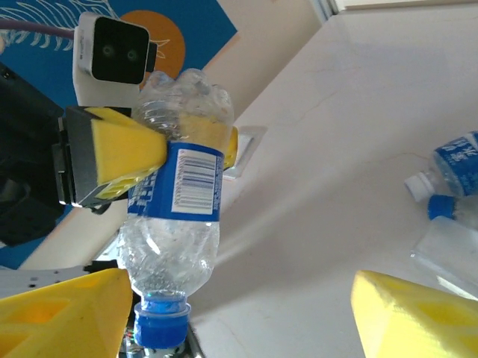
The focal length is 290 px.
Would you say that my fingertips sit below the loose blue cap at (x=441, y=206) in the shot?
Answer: yes
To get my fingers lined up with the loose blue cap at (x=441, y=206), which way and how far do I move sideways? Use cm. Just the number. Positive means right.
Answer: 21.2
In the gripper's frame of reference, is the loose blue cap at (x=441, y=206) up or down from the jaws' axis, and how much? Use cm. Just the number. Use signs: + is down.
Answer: 9.3
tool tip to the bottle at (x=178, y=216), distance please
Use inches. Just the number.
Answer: 2.8
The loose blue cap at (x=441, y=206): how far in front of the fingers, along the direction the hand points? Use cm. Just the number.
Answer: 19.5
